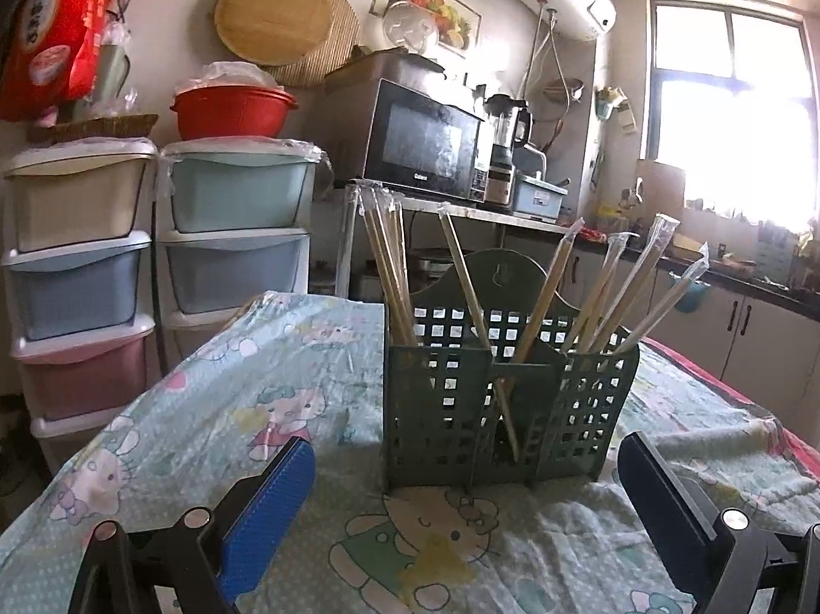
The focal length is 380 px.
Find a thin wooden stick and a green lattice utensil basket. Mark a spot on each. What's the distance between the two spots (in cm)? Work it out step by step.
Thin wooden stick: pixel (456, 259), depth ≈ 23.1 cm
Green lattice utensil basket: pixel (443, 429), depth ≈ 23.2 cm
Offset in the image plane ≈ 10.7 cm
Depth offset = 23.2 − 23.1 = 0.1 cm
Total distance = √(offset in the image plane² + depth offset²) = √(10.7² + 0.1²) = 10.7 cm
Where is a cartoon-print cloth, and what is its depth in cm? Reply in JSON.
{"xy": [533, 611], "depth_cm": 15.5}
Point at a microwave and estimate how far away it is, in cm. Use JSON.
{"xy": [382, 131], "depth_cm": 74.5}
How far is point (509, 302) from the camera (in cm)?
28.9
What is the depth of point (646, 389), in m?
0.47
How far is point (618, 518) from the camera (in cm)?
22.8
